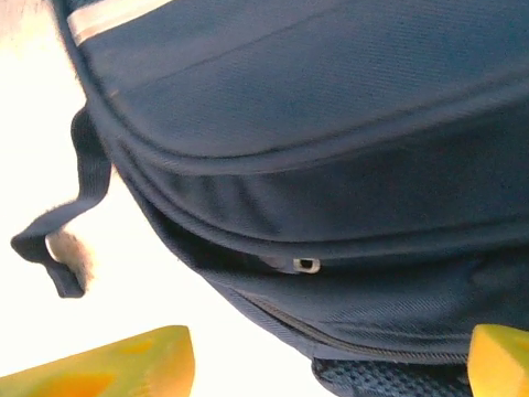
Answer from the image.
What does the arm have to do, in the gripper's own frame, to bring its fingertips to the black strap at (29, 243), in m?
0.155 m left, 0.052 m down and 0.116 m forward

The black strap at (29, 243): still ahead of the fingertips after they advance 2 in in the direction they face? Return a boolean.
true

